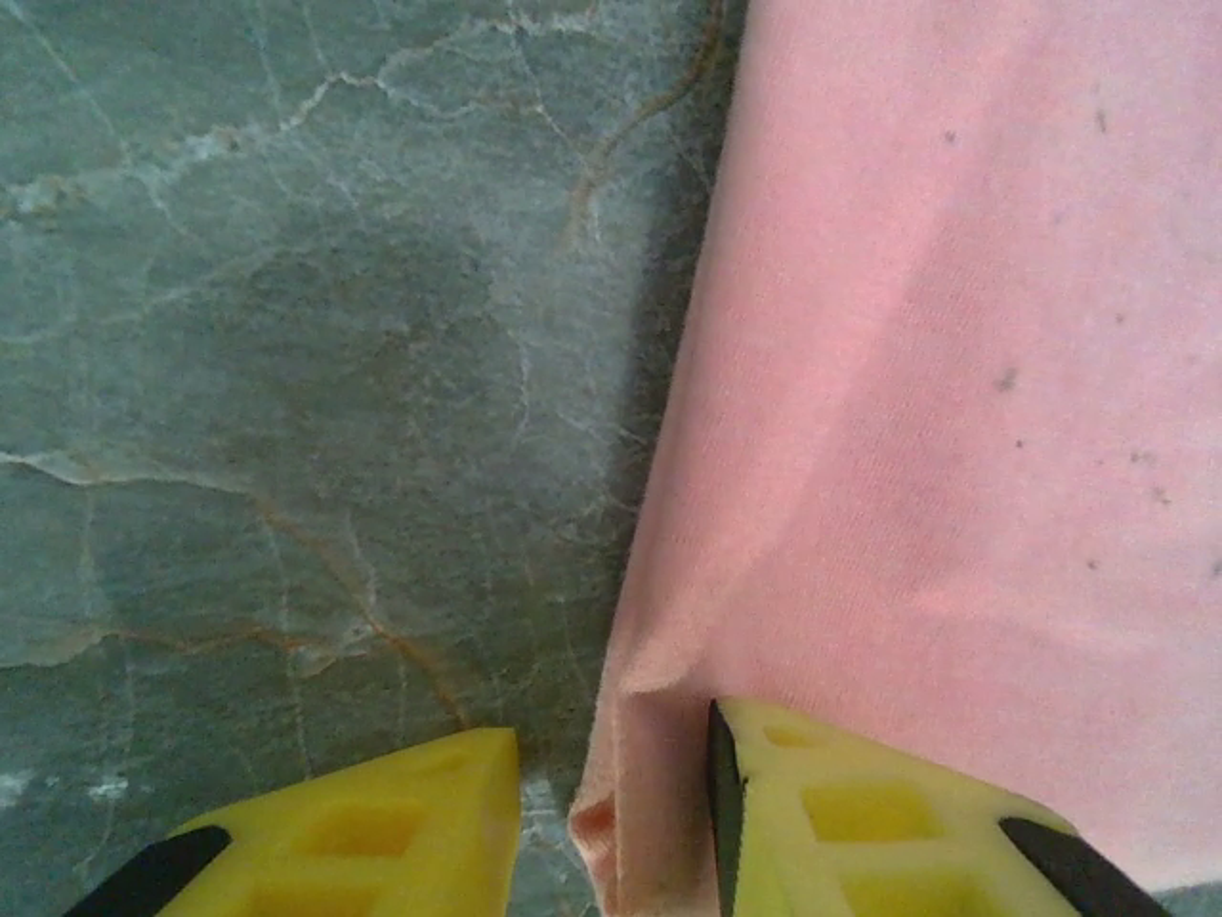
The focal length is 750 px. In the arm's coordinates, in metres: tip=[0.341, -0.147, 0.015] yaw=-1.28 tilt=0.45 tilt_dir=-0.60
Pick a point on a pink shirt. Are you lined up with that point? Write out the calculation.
Pink shirt: pixel (955, 383)
Going straight down, the gripper lands at: (609, 735)
Offset right in the image ≈ 0.051 m
Offset up in the image ≈ 0.042 m
Image right, in the arm's axes = (cos(yaw), sin(yaw)) = (cos(-1.28), sin(-1.28)) = (0.287, -0.958)
Image up, in the arm's axes = (-sin(yaw), cos(yaw)) = (0.958, 0.287)
Move = offset right · image right + offset up · image up = 0.051 · (0.287, -0.958) + 0.042 · (0.958, 0.287) = (0.055, -0.037) m
Goal = tip + move = (0.341, -0.147) + (0.055, -0.037) = (0.396, -0.184) m
Distance to move = √(0.055² + (-0.037)²) = 0.066 m
Lined up (within 0.02 m)? 0.066 ≥ 0.02, so no
